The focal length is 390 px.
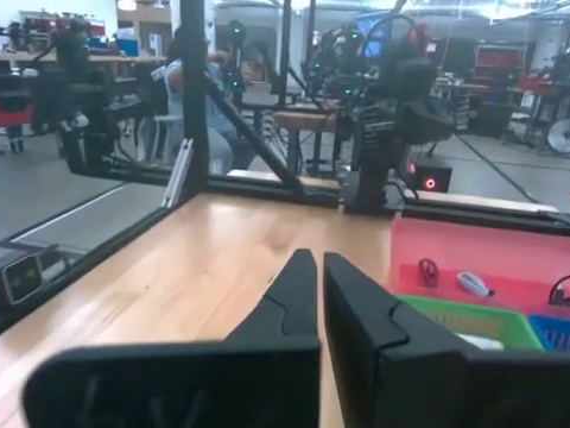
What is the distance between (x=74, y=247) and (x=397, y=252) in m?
0.459

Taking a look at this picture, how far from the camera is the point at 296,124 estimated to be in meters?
2.096

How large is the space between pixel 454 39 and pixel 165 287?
4.921m

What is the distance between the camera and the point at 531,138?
4.541 metres

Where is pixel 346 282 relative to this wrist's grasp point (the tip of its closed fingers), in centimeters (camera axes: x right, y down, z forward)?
(0.1, -0.2, -2.3)

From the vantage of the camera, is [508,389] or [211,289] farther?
[211,289]

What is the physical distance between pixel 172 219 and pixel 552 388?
26.83 inches

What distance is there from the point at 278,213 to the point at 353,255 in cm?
19.6

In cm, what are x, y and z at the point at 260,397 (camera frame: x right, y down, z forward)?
(-0.2, 1.7, 3.5)

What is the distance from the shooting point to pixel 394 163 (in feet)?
2.315

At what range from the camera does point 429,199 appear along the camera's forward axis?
0.833 metres

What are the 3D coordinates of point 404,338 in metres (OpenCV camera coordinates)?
(0.020, 0.020, 0.062)

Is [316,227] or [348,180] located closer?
[316,227]

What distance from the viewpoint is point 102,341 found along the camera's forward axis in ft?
1.246

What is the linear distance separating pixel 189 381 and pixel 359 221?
2.267ft

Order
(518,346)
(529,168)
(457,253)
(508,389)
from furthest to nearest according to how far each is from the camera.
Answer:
(529,168) > (457,253) > (518,346) > (508,389)

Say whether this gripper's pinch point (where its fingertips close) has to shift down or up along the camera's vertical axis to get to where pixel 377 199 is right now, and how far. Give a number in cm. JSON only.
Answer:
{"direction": "up", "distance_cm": 4.7}

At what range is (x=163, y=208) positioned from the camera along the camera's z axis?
70.8 centimetres

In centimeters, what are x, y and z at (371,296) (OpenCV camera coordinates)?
(1.8, 1.7, 7.7)

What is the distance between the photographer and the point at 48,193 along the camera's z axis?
3.121 m

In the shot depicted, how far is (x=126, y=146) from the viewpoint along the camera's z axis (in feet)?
2.971

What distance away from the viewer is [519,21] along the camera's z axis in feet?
13.886

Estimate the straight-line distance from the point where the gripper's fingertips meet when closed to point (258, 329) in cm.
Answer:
4.9

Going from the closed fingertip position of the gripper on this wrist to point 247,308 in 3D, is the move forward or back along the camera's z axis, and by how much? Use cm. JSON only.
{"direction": "forward", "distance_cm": 33.4}

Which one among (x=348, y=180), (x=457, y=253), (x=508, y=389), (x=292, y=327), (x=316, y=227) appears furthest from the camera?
(x=348, y=180)

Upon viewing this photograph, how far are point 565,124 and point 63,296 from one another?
5.494m

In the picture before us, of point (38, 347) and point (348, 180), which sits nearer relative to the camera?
point (38, 347)
